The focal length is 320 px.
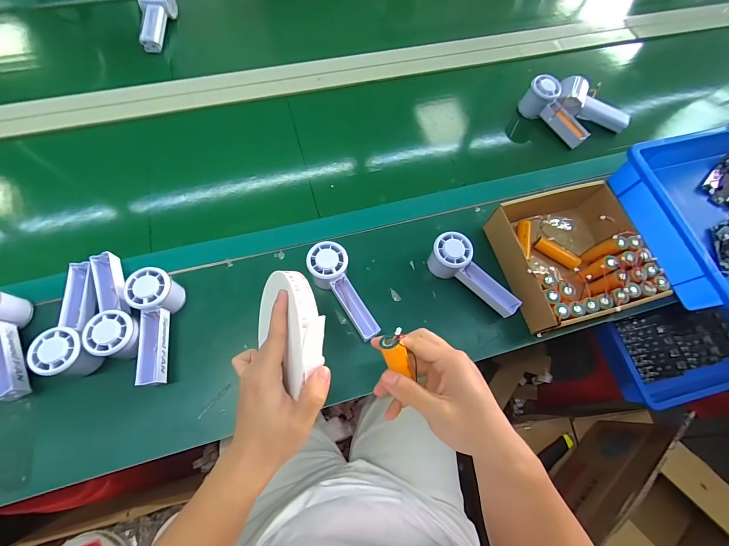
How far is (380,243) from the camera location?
0.529 m

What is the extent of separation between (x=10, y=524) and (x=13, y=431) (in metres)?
0.823

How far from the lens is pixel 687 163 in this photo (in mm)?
658

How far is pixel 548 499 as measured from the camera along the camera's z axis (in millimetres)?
295

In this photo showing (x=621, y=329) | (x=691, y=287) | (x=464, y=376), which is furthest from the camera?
(x=621, y=329)

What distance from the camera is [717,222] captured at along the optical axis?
58.7 centimetres

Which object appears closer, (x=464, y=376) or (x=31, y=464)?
(x=464, y=376)

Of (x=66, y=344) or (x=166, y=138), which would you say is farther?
(x=166, y=138)

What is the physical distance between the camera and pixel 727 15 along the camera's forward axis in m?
0.880

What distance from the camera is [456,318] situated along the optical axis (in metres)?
0.495

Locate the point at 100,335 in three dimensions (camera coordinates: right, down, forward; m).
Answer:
(-0.333, 0.079, 0.409)

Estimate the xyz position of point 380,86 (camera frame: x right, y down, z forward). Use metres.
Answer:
(0.035, -0.404, 0.702)

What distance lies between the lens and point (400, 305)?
500 millimetres

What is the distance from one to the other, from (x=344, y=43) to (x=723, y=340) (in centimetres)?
129.7

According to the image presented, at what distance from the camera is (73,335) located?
1.344 feet

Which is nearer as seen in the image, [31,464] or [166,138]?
[31,464]

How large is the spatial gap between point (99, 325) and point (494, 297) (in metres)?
0.536

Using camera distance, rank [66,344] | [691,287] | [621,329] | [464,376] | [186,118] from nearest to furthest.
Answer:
[464,376] < [66,344] < [691,287] < [621,329] < [186,118]

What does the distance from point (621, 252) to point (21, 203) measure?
2.534 metres

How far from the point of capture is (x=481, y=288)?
1.604 feet

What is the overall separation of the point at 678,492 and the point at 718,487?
9.9 centimetres

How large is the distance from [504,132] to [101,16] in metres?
1.044

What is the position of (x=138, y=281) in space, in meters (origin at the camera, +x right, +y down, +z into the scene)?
(-0.305, 0.012, 0.437)
